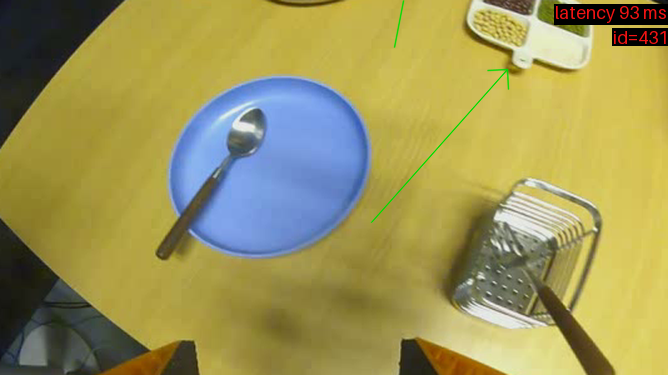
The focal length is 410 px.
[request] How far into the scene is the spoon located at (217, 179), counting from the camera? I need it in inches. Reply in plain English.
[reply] 15.1 in from the camera.
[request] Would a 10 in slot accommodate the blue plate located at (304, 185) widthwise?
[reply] Yes
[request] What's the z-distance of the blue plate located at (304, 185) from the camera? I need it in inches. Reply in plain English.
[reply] Roughly 14.9 in.
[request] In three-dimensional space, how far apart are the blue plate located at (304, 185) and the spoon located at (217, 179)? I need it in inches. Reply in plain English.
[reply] It comes to 3.3 in.
